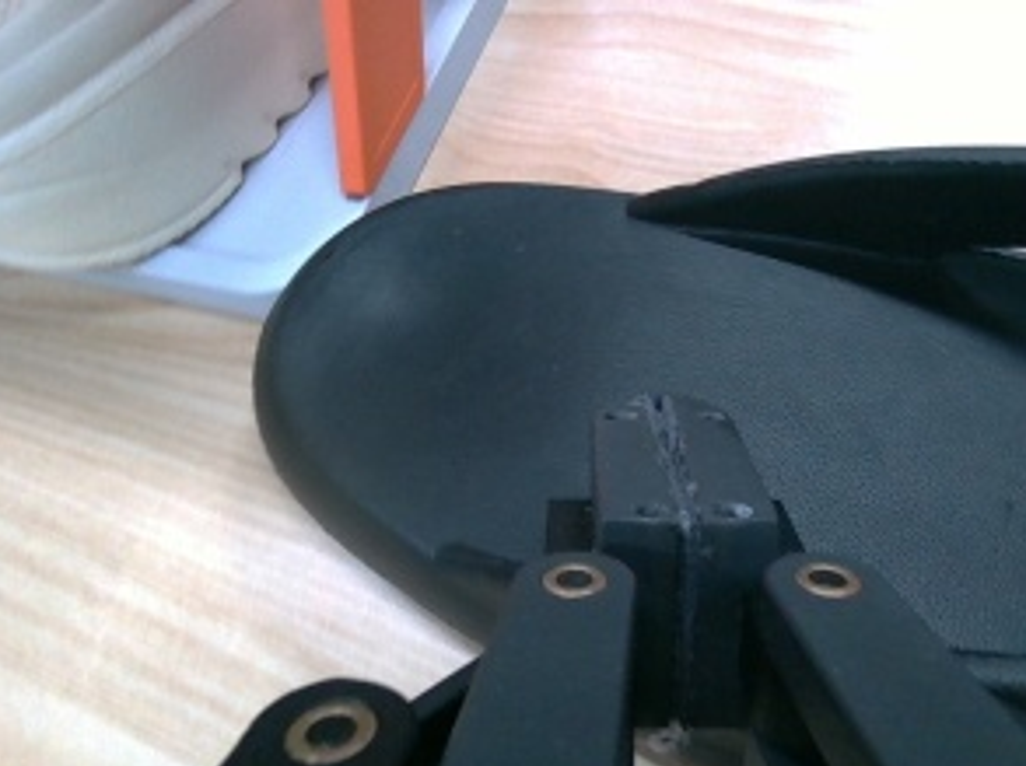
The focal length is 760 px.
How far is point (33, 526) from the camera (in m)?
0.175
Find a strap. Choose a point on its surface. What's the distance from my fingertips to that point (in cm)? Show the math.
Where the fingertips would meet: at (653, 463), depth ≈ 11.2 cm
Strap: at (919, 201), depth ≈ 14.7 cm
Forward = object depth - fingertip depth = 14.7 - 11.2 = 3.5 cm
Right of the fingertips ≈ 5.4 cm
Down from the fingertips ≈ -4.9 cm
Total distance = √(forward² + right² + down²) = √(3.5² + 5.4² + (-4.9)²) = 8.1 cm
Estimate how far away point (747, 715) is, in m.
0.080
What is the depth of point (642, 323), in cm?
16.8
